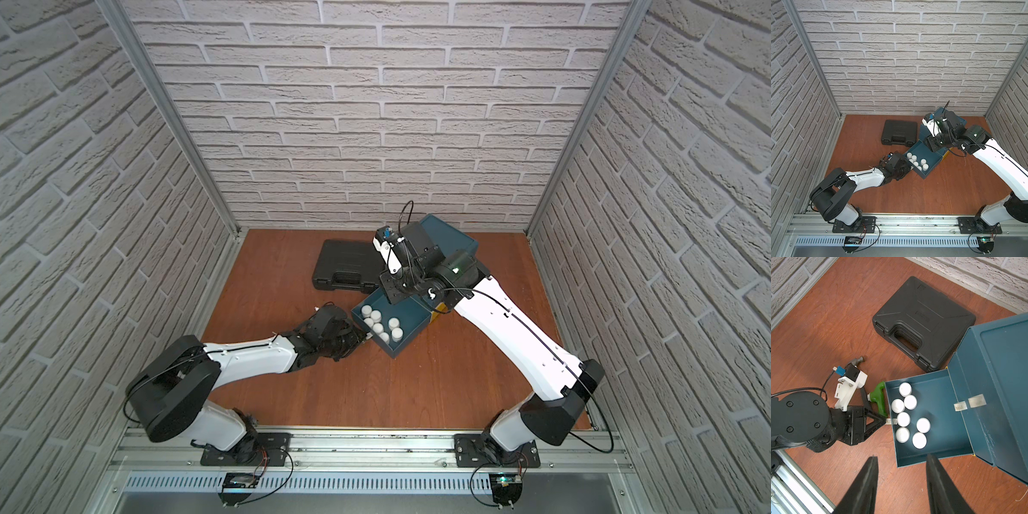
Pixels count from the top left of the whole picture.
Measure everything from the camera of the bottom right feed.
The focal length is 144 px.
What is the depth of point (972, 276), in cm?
43.9
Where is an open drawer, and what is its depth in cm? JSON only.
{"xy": [945, 401], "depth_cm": 39.1}
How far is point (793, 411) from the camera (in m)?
0.178
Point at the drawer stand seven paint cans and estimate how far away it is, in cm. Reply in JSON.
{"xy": [903, 418], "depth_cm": 35.9}
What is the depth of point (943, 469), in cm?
8.2
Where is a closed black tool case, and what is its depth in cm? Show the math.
Position in the image: (923, 321)
Edge pixels: (901, 351), (943, 293)
Apparent size = √((943 − 901)² + (351 − 293)²) = 72 px
Real size ≈ 19.8 cm
Depth = focal length × real size ÷ apparent size = 144 × 19.8 ÷ 72 = 39.6 cm
